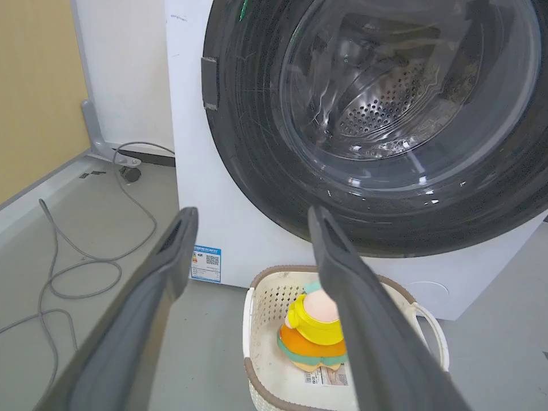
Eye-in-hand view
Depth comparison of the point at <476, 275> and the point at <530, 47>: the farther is the point at <476, 275>.
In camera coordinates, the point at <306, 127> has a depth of 43.4 cm.
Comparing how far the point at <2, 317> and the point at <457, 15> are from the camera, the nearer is the point at <457, 15>.
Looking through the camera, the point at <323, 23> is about 34.8 cm away.
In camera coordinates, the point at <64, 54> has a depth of 78.7 cm.
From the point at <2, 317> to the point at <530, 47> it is 99.8 cm.
